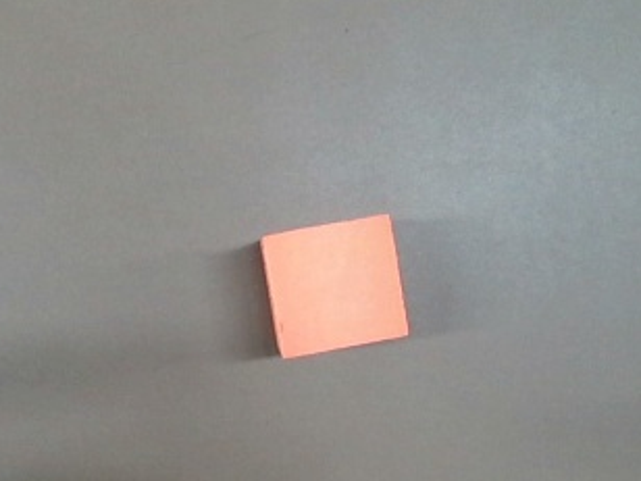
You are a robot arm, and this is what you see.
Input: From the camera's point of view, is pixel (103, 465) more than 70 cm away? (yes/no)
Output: no
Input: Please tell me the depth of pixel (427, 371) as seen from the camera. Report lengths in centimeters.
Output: approx. 44.7 cm
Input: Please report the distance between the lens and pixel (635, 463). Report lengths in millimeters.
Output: approx. 456 mm
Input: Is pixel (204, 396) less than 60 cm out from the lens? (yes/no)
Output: yes
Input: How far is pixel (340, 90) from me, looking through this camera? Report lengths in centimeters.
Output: approx. 44.7 cm
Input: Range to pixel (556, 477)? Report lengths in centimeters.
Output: approx. 45.2 cm
